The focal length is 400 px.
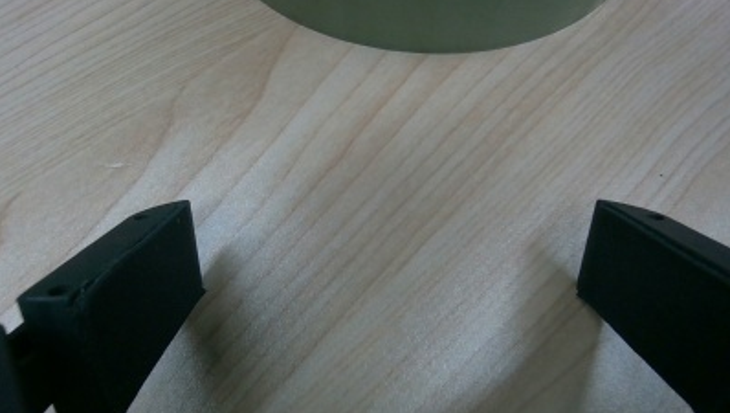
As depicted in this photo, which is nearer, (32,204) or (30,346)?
(30,346)

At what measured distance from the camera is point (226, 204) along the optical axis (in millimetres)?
105

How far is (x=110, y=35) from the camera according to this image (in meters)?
0.128

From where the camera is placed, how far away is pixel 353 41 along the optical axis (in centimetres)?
12.8

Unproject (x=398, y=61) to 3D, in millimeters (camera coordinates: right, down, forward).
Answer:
(11, -45, 125)

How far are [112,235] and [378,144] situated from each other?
0.069m

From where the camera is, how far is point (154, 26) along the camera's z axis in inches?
5.12

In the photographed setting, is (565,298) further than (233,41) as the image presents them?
No

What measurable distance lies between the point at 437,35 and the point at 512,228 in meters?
0.062

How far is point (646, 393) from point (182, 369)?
10.3 centimetres

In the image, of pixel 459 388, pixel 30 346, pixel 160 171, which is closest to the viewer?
pixel 30 346

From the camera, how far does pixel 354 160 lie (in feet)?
0.363

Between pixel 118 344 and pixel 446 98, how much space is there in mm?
102

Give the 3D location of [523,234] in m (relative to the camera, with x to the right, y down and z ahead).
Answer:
(0.041, 0.007, 0.103)

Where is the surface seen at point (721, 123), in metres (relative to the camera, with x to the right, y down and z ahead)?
(0.104, -0.024, 0.118)

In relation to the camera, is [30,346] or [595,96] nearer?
[30,346]

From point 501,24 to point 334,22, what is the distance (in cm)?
5.1

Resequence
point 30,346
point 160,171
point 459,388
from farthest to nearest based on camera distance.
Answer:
point 160,171 → point 459,388 → point 30,346

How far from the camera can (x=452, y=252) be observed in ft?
0.329

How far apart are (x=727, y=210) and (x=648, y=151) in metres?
0.024

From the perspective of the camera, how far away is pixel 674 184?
10.9 cm

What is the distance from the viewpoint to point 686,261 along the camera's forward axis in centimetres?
6.4

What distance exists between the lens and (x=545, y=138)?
11.4cm
